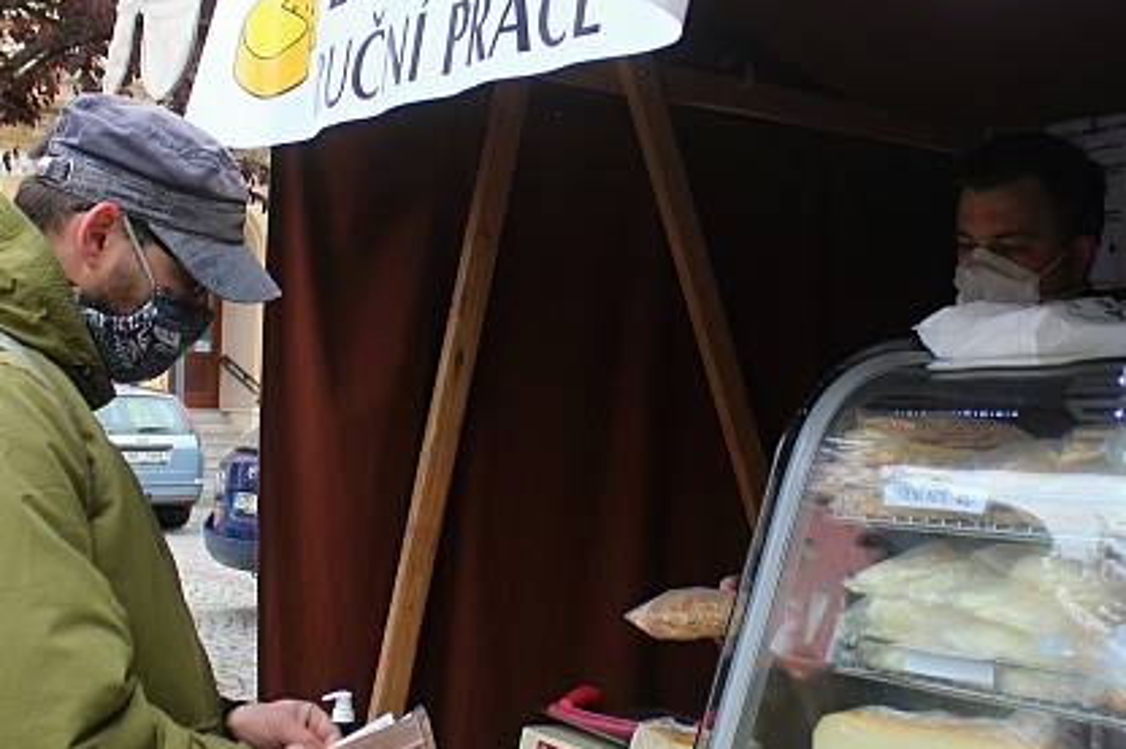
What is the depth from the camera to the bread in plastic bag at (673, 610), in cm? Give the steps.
Edge pixels: (625, 615), (732, 611)
True span across the view ≈ 22.2 cm
Span in the image = √((732 − 625)² + (615 − 611)²) = 107 px
Focal length ≈ 1540 px
Depth = focal length × true span / span in the image = 1540 × 22.2 / 107 = 319.5 cm
